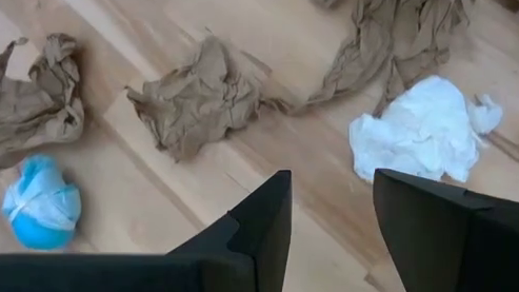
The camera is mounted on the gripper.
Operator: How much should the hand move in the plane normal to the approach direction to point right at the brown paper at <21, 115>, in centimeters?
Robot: 20 left, then 2 down
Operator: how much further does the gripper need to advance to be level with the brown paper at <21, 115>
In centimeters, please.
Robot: 12
